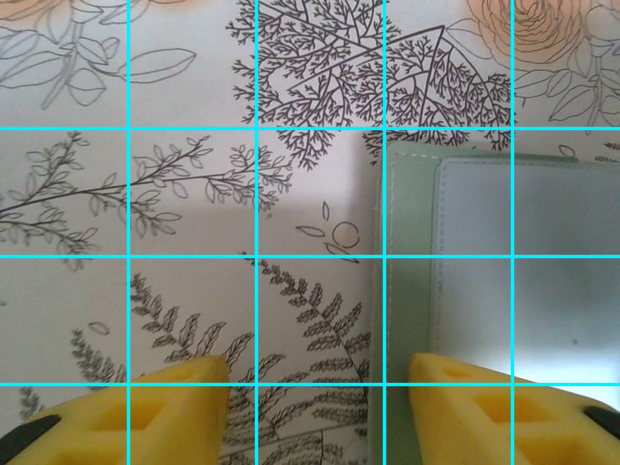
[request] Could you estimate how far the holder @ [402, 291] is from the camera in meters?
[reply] ~0.098 m.
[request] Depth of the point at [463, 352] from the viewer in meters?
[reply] ~0.098 m.
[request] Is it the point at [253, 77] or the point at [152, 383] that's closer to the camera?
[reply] The point at [152, 383].
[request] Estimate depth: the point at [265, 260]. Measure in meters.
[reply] ~0.101 m.
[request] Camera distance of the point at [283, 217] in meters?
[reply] ~0.102 m.
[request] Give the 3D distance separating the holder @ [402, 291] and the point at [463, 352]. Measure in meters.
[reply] ~0.023 m.
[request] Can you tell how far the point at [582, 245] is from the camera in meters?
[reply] ~0.104 m.
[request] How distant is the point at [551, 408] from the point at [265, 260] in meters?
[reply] ~0.069 m.
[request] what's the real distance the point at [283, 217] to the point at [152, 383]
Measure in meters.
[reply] ~0.050 m.
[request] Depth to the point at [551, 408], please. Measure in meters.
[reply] ~0.062 m.
